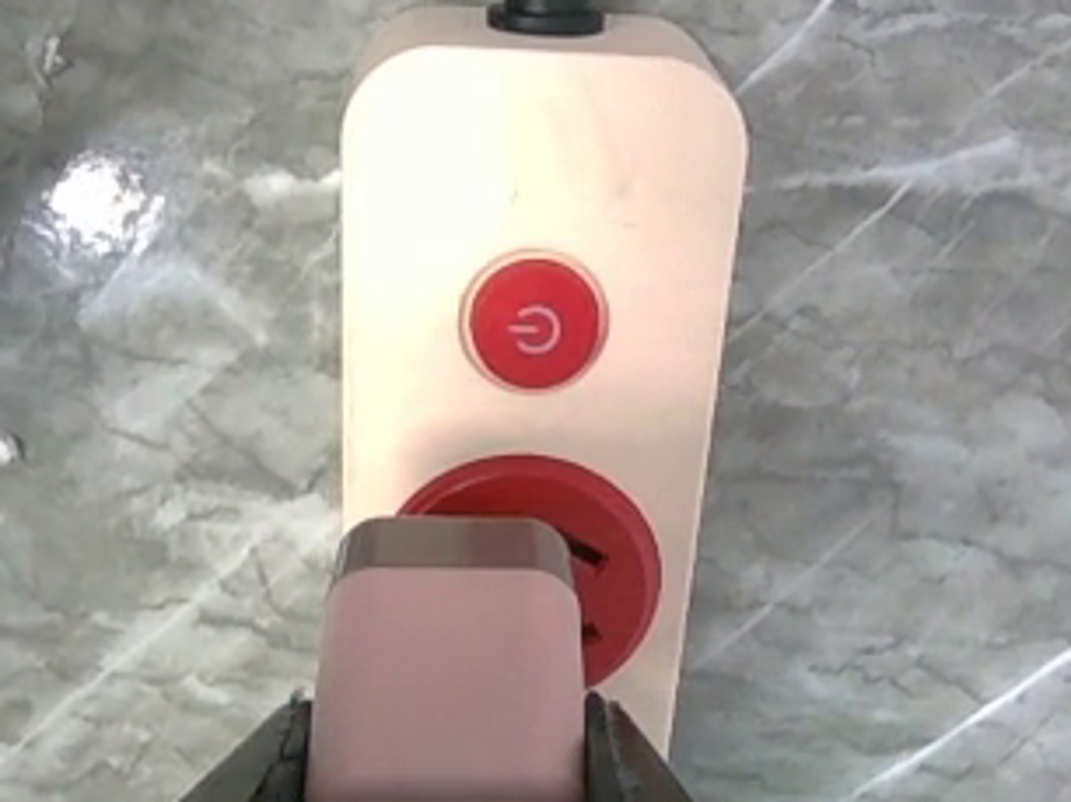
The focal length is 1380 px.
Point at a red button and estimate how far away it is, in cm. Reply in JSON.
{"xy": [530, 313], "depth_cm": 16.0}
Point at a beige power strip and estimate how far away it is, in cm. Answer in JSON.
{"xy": [537, 187], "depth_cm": 15.4}
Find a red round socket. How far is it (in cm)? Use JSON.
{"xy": [607, 537], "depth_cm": 17.2}
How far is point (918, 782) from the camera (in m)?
0.233
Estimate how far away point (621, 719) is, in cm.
13.8
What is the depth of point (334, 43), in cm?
17.4
